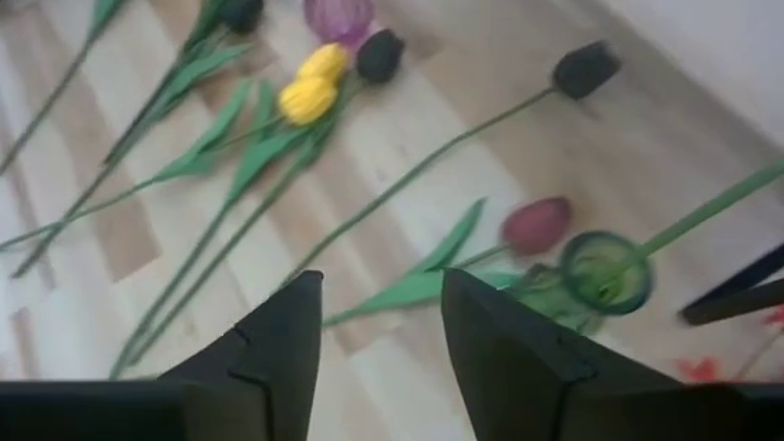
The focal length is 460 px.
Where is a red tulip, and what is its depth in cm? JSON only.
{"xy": [534, 226], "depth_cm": 32.4}
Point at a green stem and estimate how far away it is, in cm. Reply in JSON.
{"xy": [142, 185], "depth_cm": 39.0}
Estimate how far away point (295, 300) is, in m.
0.086
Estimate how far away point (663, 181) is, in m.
0.327
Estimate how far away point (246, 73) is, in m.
0.427
